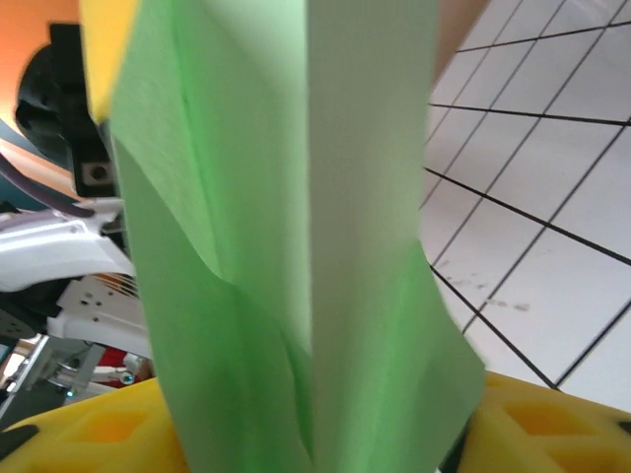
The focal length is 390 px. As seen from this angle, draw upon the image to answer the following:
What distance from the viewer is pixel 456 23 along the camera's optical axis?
69.1cm

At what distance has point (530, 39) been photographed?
0.494 metres

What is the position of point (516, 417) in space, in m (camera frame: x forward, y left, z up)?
(0.069, -0.036, -0.031)

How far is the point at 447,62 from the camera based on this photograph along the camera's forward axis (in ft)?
2.240

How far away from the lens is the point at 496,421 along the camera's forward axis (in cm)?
6.3

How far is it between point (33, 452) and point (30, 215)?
0.361 metres

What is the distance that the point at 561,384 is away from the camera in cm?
27.0

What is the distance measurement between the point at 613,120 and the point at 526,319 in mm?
187

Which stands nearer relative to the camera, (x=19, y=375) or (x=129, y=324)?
(x=129, y=324)

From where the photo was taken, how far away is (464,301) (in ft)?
1.268

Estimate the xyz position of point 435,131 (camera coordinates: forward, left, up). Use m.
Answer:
(0.605, -0.187, 0.170)

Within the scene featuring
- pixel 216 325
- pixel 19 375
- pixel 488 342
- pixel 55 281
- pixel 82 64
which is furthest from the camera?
pixel 19 375

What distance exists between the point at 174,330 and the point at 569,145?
407 millimetres

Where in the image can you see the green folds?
(324, 245)

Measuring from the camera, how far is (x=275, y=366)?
0.072 metres

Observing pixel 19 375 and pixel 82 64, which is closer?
pixel 82 64

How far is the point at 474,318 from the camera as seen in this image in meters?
0.365

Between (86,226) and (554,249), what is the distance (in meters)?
0.379
